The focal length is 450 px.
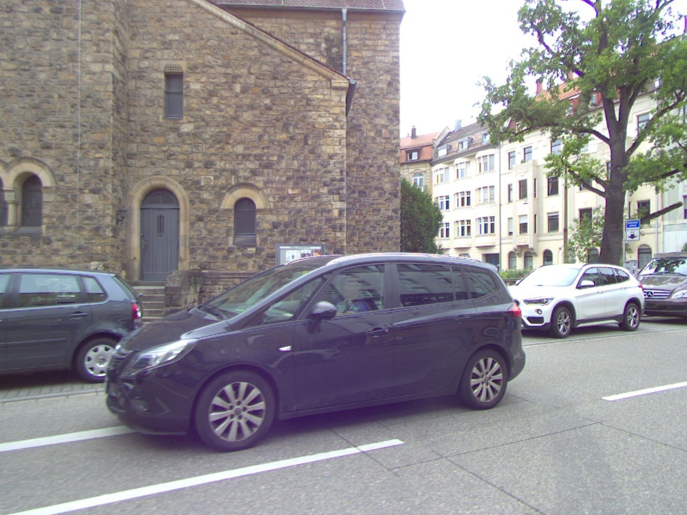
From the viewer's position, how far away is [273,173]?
13.6 meters

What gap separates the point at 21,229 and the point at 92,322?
8.68 metres

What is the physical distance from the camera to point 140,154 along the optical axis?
13185 mm

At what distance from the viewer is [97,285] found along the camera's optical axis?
584 cm

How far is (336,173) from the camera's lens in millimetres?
13709

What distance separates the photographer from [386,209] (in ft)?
55.9

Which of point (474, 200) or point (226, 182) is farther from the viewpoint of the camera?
point (474, 200)

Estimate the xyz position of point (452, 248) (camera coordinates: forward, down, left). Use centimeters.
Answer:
(5908, -113, -1406)

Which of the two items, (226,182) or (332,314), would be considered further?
(226,182)

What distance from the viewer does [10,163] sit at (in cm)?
1183

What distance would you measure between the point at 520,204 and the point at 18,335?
49989 mm

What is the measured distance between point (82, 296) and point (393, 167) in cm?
1312

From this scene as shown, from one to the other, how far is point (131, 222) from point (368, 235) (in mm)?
8173

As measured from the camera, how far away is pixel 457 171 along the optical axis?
5785 centimetres

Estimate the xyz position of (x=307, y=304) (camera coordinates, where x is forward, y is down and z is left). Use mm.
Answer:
(4138, 423, 329)

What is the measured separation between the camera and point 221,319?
12.8 feet

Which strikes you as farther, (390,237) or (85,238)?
(390,237)

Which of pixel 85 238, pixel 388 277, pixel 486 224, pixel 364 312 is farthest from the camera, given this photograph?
pixel 486 224

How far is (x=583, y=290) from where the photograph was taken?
410 inches

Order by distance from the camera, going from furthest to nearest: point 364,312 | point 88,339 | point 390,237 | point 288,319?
point 390,237 → point 88,339 → point 364,312 → point 288,319

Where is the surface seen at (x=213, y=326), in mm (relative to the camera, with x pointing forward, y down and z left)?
(3572, 536, 1049)

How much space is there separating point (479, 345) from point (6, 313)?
218 inches

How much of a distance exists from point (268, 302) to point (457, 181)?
56.7 meters
